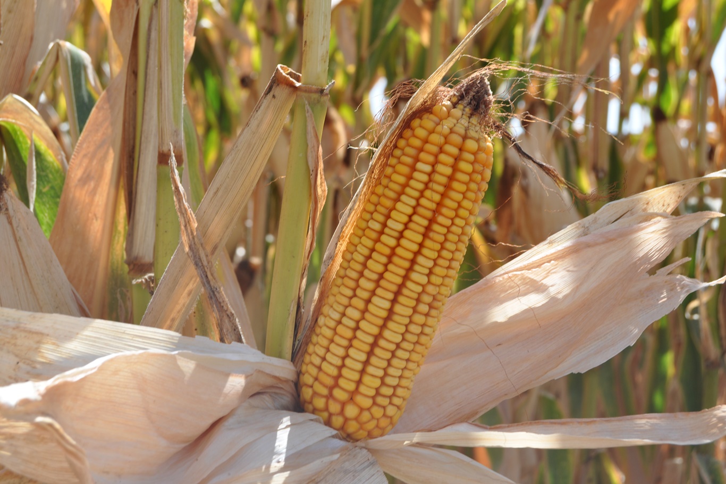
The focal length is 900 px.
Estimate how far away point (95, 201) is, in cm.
54.6
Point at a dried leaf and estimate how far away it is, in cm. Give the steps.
Position in the image: (224, 198)
Opposite edges: (157, 325), (294, 72)
Size in the image = sqrt((294 - 157)**2 + (325 - 72)**2) = 288 px
Real size ~ 14.8 cm
Distance = focal length * real size / size in the image = 900 * 14.8 / 288 = 46.2 cm
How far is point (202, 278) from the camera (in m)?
0.45
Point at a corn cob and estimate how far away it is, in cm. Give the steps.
Position in the image: (400, 269)
Opposite edges: (336, 428), (475, 77)
Size in the image = sqrt((475 - 336)**2 + (428 - 77)**2) = 378 px
Real size ~ 19.2 cm
Distance = focal length * real size / size in the image = 900 * 19.2 / 378 = 45.7 cm
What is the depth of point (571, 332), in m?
0.52
